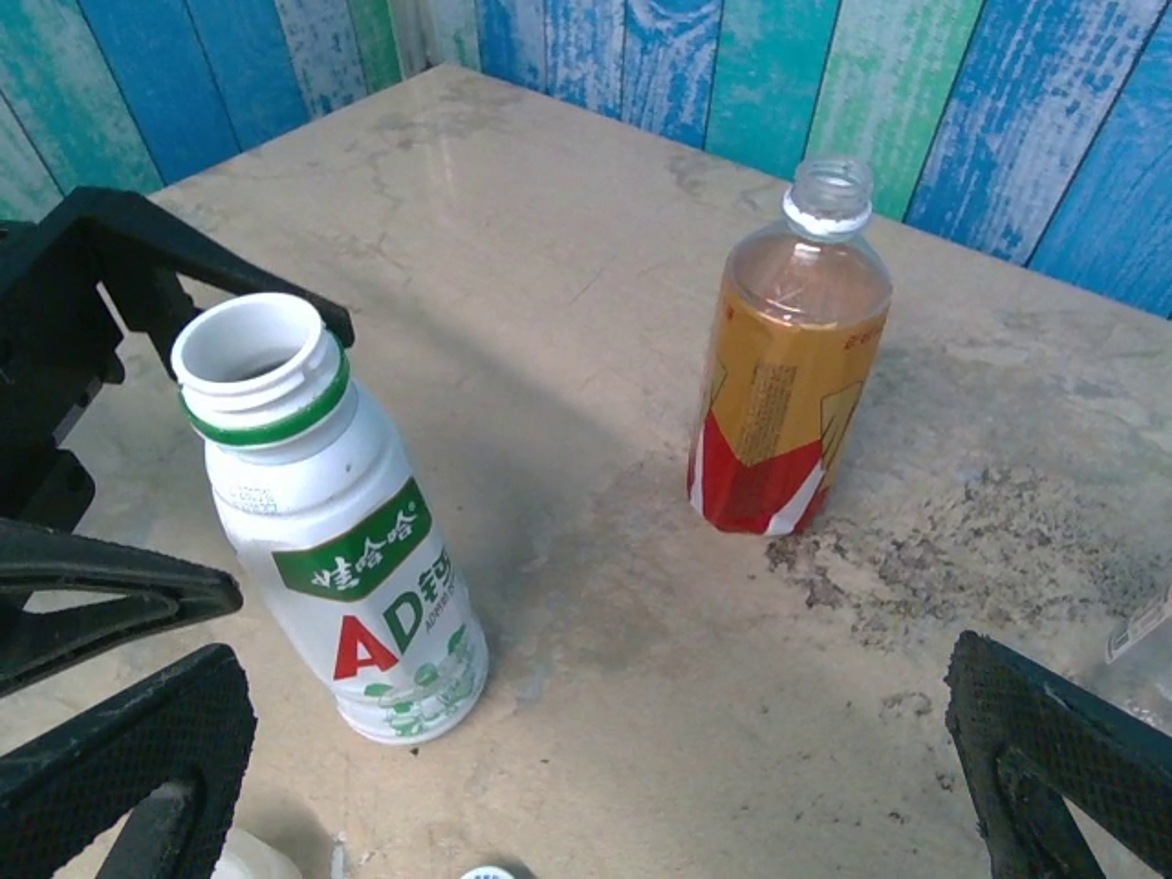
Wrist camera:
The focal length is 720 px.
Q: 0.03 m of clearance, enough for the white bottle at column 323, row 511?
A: no
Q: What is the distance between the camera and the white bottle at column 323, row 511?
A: approx. 0.189 m
